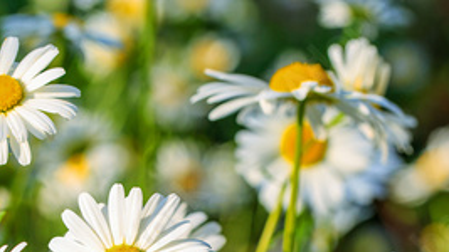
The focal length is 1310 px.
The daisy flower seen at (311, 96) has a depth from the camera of 34 cm.
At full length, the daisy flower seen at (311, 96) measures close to 6 cm.
